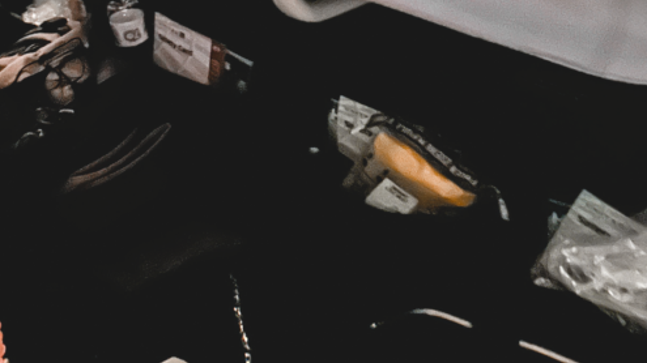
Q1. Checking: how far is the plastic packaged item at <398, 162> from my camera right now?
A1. approx. 134 centimetres

